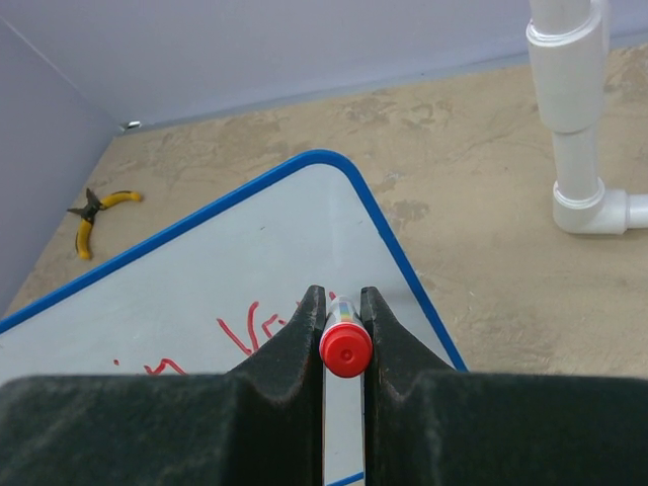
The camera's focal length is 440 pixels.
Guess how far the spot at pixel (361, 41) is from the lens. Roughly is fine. Approximately 21 inches.
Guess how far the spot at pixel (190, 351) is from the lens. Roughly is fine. Approximately 9 inches.
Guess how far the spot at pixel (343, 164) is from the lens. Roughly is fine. Approximately 8 inches.
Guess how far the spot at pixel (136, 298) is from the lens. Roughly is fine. Approximately 9 inches.
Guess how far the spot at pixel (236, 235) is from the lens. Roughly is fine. Approximately 8 inches.
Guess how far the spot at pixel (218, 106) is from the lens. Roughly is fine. Approximately 28 inches.
